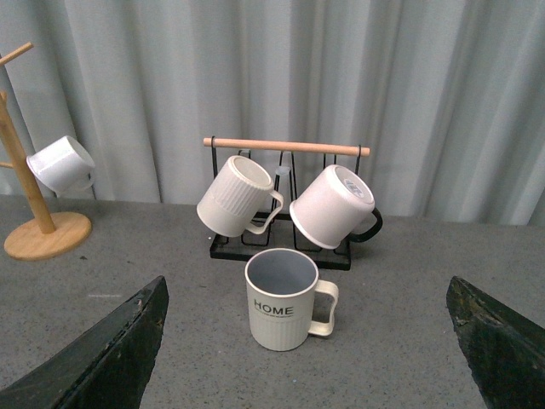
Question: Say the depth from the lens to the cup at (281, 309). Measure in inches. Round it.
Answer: ~14 in

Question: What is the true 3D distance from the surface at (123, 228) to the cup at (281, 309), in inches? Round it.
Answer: ~15 in

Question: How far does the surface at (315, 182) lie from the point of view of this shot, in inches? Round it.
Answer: ~19 in

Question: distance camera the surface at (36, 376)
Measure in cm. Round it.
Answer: ~6 cm

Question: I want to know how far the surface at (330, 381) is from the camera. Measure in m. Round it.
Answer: ~0.37 m

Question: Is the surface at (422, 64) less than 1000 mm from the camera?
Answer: yes

